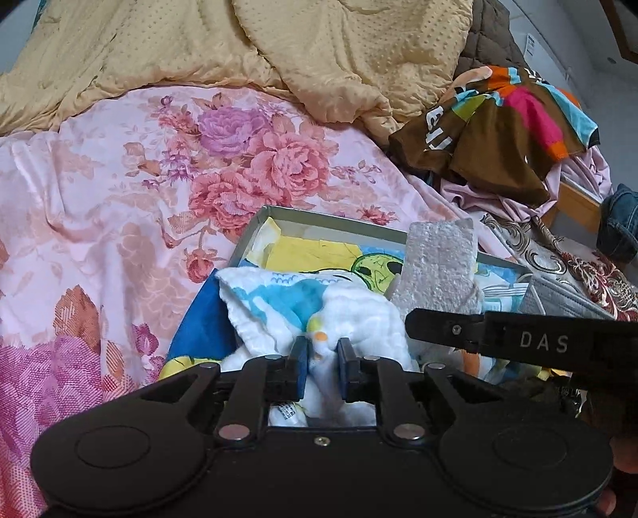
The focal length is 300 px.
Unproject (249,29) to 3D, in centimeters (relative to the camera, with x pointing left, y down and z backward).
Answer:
(16.5, -55.6, -49.0)

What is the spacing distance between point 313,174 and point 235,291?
1.109 ft

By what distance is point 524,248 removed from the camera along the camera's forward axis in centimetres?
39.5

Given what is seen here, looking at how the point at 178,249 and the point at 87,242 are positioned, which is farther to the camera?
the point at 178,249

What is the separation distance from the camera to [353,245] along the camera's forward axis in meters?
0.334

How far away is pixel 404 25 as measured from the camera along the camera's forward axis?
1.809ft

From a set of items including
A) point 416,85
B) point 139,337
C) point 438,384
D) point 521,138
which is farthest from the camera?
point 416,85

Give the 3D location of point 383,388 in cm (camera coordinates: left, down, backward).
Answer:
(-1.7, 3.2, -7.8)

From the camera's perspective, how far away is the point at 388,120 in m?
0.534

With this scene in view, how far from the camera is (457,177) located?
1.609ft

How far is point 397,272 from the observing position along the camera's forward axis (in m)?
0.316

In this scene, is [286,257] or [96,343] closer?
[96,343]

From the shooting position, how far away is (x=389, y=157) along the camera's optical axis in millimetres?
553

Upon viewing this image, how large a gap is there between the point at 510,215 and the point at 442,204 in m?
0.132

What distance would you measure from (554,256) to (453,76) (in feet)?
1.660

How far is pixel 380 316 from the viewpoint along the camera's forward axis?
0.163m

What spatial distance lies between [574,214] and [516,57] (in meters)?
0.612
